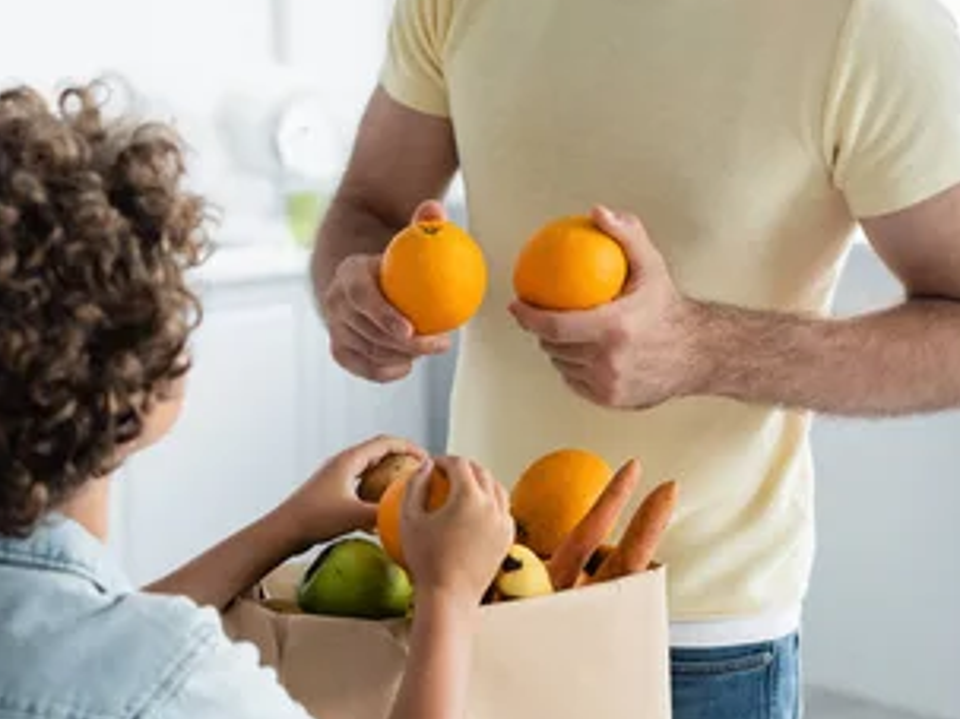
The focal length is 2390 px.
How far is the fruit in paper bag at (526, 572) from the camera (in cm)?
124.7
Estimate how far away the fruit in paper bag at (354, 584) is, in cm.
123.2
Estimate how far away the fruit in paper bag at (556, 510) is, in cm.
136.0
